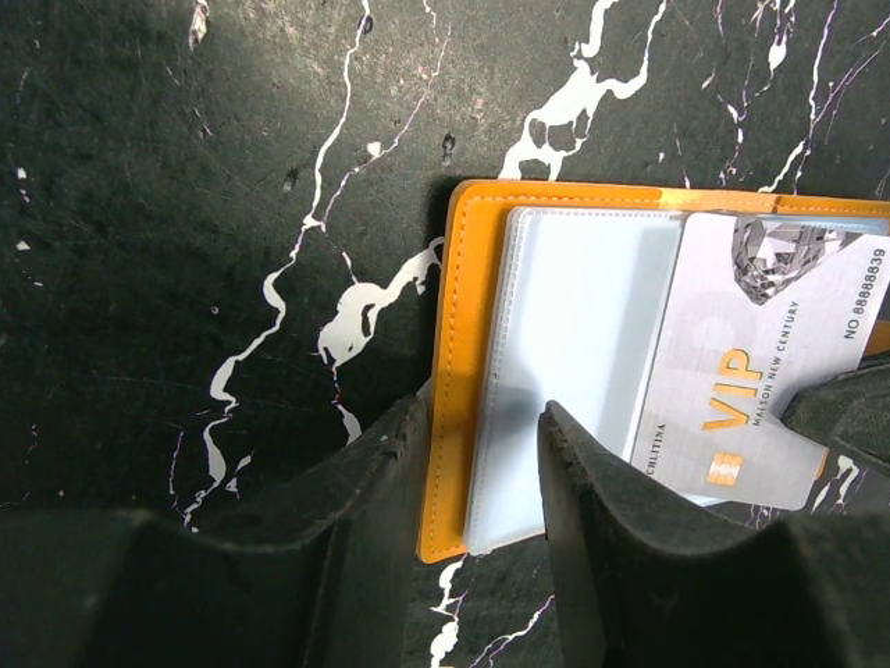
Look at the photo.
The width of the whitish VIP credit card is 5 cm.
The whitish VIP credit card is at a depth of 16 cm.
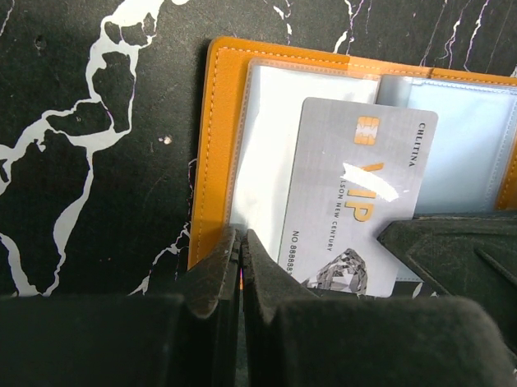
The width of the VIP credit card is 6 cm.
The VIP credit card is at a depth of 15 cm.
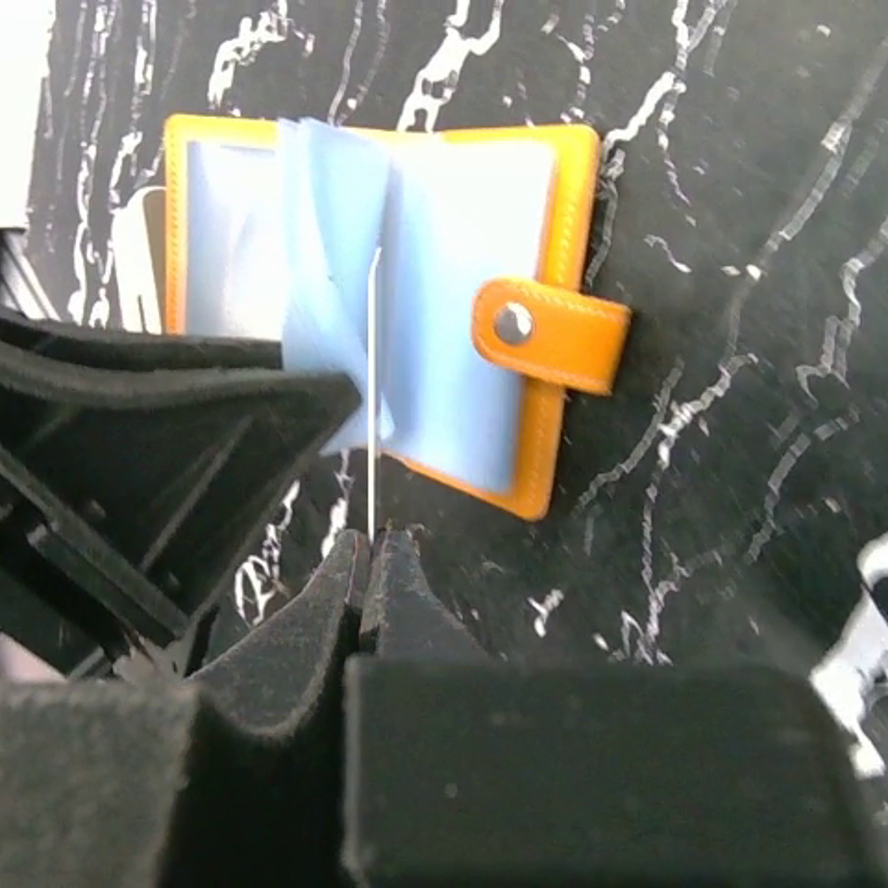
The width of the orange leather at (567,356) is 2 cm.
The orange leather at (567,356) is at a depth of 19 cm.
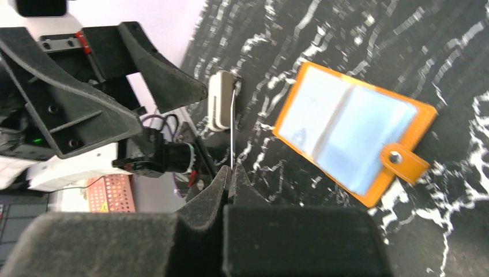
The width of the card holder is 10 cm.
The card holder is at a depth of 25 cm.
